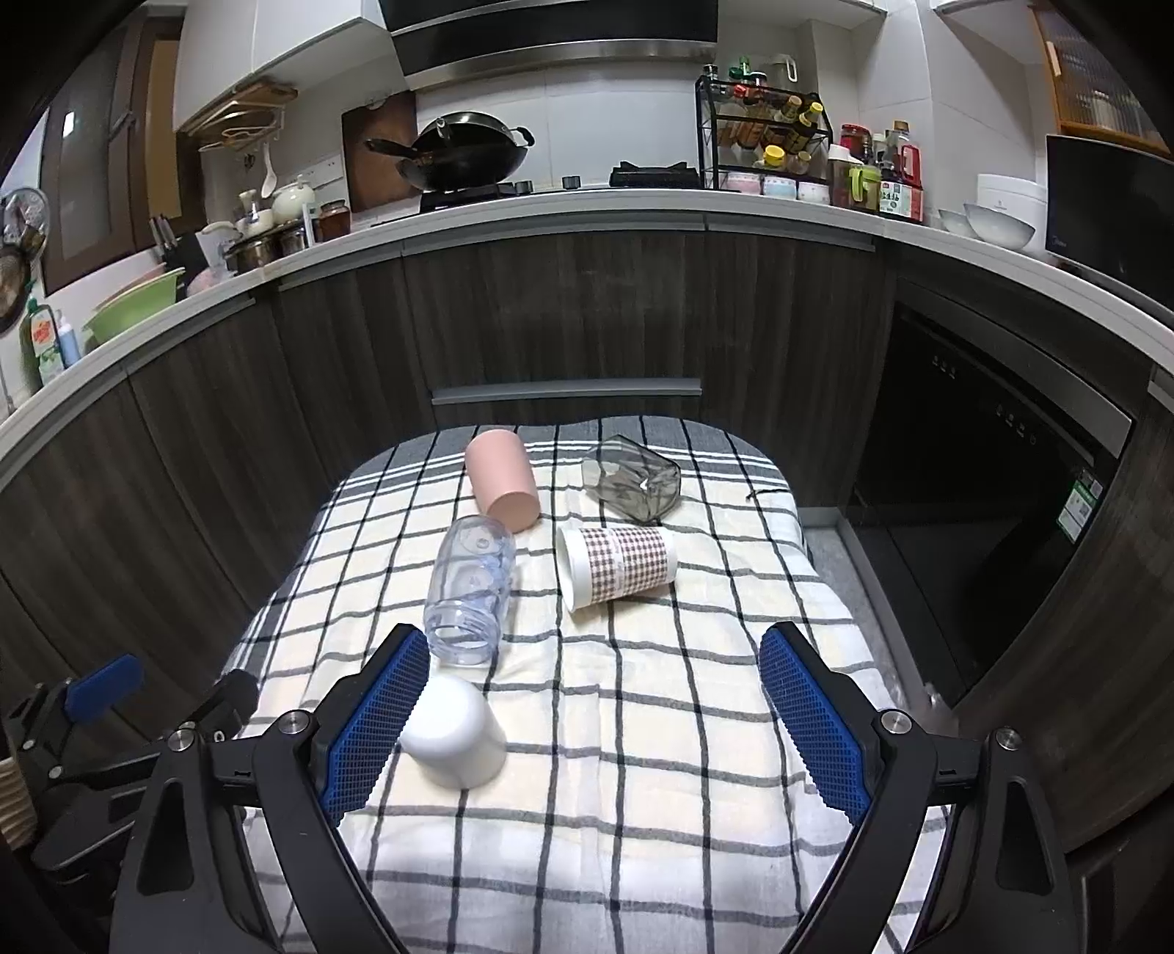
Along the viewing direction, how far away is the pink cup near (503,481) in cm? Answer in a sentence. The distance from the camera to the pink cup near (503,481) is 45.5 cm.
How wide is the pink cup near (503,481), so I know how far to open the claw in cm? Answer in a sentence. Measured across, the pink cup near (503,481) comes to 6.8 cm.
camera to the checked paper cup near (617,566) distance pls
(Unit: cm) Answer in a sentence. Seen from the camera, the checked paper cup near (617,566) lies at a depth of 35.9 cm.
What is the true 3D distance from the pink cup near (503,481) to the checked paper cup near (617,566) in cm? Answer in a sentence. The estimated distance from the checked paper cup near (617,566) to the pink cup near (503,481) is 16.4 cm.
